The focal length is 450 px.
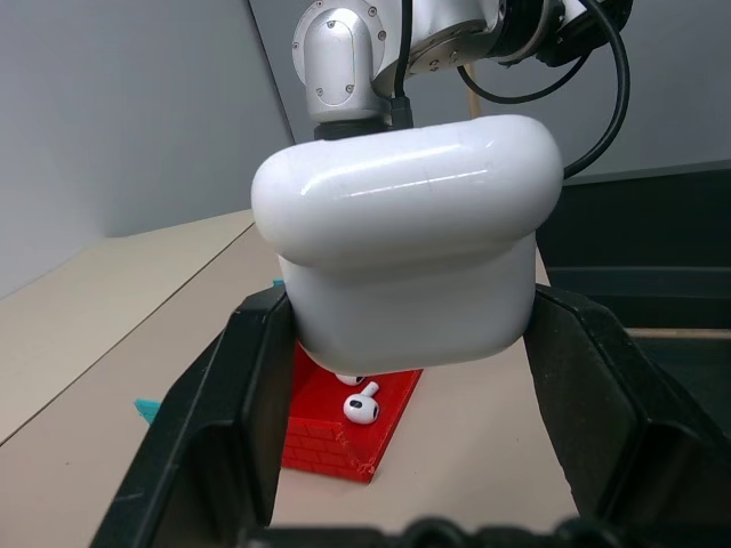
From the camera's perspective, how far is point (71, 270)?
74.3 centimetres

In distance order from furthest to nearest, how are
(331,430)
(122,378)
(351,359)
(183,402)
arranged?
(122,378), (331,430), (351,359), (183,402)

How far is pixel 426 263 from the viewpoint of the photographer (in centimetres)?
8.1

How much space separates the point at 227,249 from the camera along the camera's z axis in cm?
59.9

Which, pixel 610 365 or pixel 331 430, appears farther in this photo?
pixel 331 430

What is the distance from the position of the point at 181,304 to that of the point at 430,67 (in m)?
0.331

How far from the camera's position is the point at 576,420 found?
0.072 meters

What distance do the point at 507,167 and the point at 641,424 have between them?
0.040 metres

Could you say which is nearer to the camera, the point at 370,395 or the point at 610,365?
the point at 610,365

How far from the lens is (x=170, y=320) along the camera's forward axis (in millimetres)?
431

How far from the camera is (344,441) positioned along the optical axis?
0.195m

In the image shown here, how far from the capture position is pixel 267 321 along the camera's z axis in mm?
78

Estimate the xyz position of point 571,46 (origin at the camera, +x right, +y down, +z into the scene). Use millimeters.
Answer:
(140, -156, 303)

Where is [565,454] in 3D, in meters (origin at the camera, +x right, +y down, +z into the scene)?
(0.034, 0.031, 0.076)

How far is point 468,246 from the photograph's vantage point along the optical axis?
75 millimetres

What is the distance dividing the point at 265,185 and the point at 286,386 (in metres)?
0.038

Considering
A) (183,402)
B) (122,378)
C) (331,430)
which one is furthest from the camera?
(122,378)

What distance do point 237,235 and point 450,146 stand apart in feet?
1.981

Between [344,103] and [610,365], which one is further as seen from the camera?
[344,103]

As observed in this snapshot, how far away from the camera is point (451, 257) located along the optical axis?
3.15 inches

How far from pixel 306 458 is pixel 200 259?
1.438ft

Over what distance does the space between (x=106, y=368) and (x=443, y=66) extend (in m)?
0.354

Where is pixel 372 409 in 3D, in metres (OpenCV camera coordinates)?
(0.004, 0.068, 0.229)
